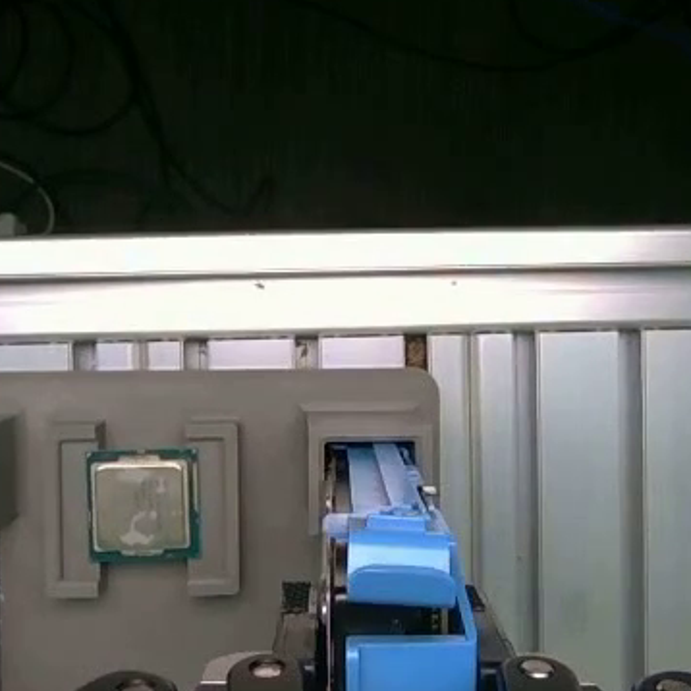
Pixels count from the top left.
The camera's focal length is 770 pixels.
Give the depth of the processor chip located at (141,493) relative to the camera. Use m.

about 0.254 m

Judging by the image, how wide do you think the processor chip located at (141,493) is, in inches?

about 1.4 in

